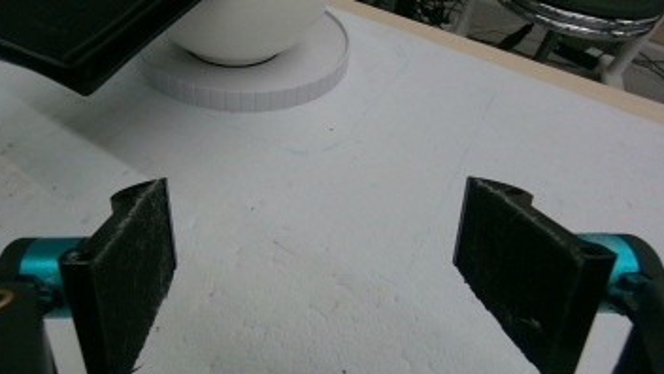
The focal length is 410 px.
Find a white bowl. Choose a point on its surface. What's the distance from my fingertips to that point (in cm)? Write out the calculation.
Where the fingertips would meet: pixel (315, 250), depth: about 11.2 cm
White bowl: pixel (234, 33), depth: about 24.6 cm
Forward = object depth - fingertip depth = 24.6 - 11.2 = 13.4 cm
Right of the fingertips: about -3.8 cm
Down from the fingertips: about -12.3 cm
Total distance = sqrt(forward^2 + right^2 + down^2) = sqrt(13.4^2 + (-3.8)^2 + (-12.3)^2) = 18.6 cm
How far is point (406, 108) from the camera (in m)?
0.293
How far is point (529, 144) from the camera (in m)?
0.278
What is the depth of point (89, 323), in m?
0.075
